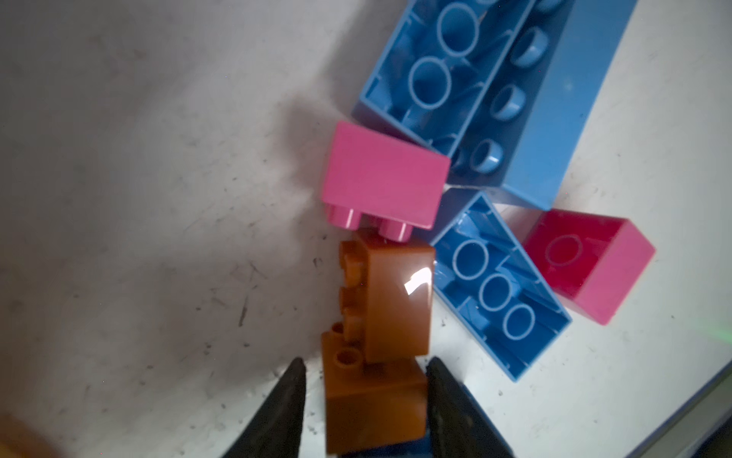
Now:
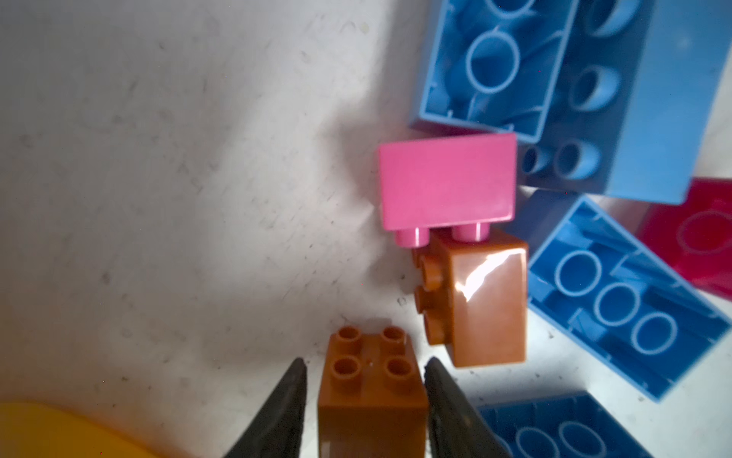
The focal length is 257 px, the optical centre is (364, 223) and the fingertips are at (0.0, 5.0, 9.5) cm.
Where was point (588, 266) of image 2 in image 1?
[478, 254]
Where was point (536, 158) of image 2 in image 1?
[457, 158]
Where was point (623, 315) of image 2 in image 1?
[499, 303]
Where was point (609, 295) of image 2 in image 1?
[490, 284]
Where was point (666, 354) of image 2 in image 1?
[525, 340]
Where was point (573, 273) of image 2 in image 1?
[467, 260]
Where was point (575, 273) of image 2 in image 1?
[468, 260]
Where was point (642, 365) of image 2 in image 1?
[507, 349]
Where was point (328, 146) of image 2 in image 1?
[281, 119]
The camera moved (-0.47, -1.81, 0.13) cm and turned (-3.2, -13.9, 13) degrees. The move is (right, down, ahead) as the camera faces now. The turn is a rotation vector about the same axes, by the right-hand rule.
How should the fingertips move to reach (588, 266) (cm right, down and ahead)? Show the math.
Match in image 1: (478, 254)
Lens distortion: small
Without the rotation = (478, 254) rotated by (3.2, 13.9, -13) degrees = (566, 205)
Parallax in y = 205 − 266 = -61 px
Pixels from centre = 205 − 223 = -18 px
Depth = (focal length × move down − pixels from centre × move ahead) / parallax = (257 × (-1.81) − (-18) × 0.13) / (-61) = (-465.17 − (-2.34)) / (-61) = -462.83 / (-61) = 7.6 cm
Right of the camera = (x − centre x) × depth / focal length = (588 − 364) × 7.6 / 257 = 6.6 cm
Down from the camera = (y − centre y) × depth / focal length = (266 − 223) × 7.6 / 257 = 1.3 cm
Offset = (right, down, depth) − fingertips = (6.6, 1.3, 7.6) − (0.0, 5.0, 9.5) = (6.6, -3.7, -1.9) cm
Would the fingertips close on that exact spot? no
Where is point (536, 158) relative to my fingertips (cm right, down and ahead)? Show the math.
Match in image 1: (457, 158)
Lens distortion: small
Without the rotation = (457, 158) rotated by (3.2, 13.9, -13) degrees = (516, 104)
Parallax in y = 104 − 158 = -54 px
Pixels from centre = 104 − 223 = -119 px
Depth = (focal length × move down − pixels from centre × move ahead) / parallax = (257 × (-1.81) − (-119) × 0.13) / (-54) = (-465.17 − (-15.47)) / (-54) = -449.7 / (-54) = 8.3 cm
Right of the camera = (x − centre x) × depth / focal length = (536 − 364) × 8.3 / 257 = 5.6 cm
Down from the camera = (y − centre y) × depth / focal length = (158 − 223) × 8.3 / 257 = -2.1 cm
Offset = (right, down, depth) − fingertips = (5.6, -2.1, 8.3) − (0.0, 5.0, 9.5) = (5.6, -7.1, -1.2) cm
Would the fingertips close on that exact spot? no
